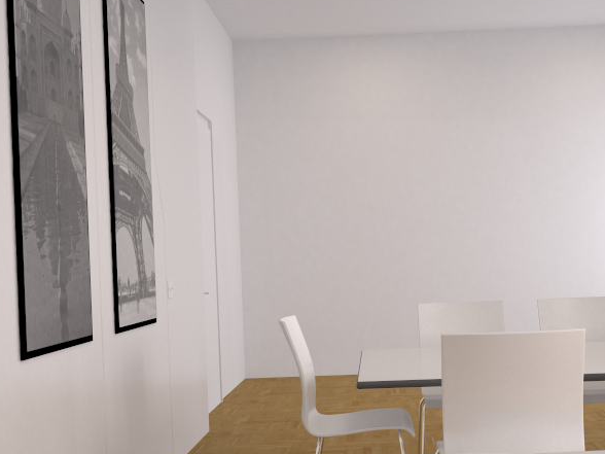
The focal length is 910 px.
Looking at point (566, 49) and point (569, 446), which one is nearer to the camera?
point (569, 446)

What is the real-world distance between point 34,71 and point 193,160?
9.89 feet

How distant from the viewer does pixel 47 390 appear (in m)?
3.42

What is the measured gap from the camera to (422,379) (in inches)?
134

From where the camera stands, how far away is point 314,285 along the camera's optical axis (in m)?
9.44

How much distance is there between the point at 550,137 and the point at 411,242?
1.80m

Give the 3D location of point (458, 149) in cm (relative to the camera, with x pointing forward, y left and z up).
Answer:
(938, -161, 80)

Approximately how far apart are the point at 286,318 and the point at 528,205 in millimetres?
5727

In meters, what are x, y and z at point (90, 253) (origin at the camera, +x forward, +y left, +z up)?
(4.01, 0.92, -0.12)

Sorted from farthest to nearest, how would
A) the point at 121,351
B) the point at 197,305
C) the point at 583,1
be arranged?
the point at 583,1, the point at 197,305, the point at 121,351

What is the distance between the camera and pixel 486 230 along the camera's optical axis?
30.6ft

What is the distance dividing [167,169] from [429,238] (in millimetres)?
4374

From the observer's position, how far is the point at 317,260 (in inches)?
372

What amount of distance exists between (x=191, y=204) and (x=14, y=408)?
3262 mm

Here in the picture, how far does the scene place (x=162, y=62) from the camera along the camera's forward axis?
557 cm

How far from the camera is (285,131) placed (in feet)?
31.3

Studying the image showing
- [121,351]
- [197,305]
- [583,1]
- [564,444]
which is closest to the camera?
[564,444]

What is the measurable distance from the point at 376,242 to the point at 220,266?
188 cm

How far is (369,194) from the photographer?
30.9 ft

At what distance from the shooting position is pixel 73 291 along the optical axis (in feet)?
12.2

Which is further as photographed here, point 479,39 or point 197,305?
point 479,39

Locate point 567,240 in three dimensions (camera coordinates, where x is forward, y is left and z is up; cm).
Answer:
(925, -272, -14)

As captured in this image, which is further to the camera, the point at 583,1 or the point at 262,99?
the point at 262,99
